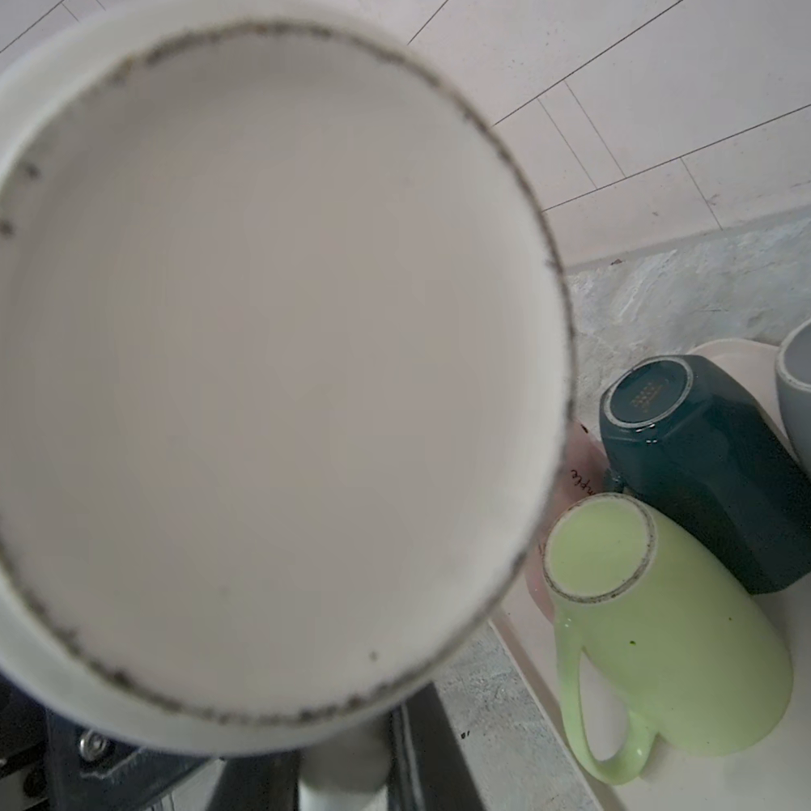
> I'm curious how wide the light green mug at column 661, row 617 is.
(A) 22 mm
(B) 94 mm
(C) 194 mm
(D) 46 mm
(B) 94 mm
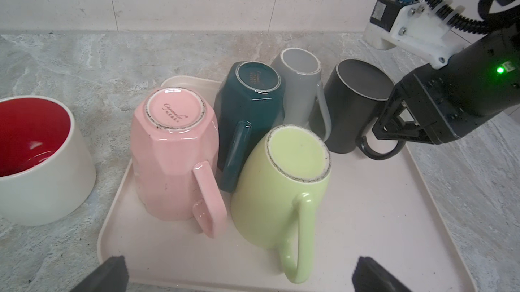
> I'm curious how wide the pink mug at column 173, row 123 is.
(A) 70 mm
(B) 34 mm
(A) 70 mm
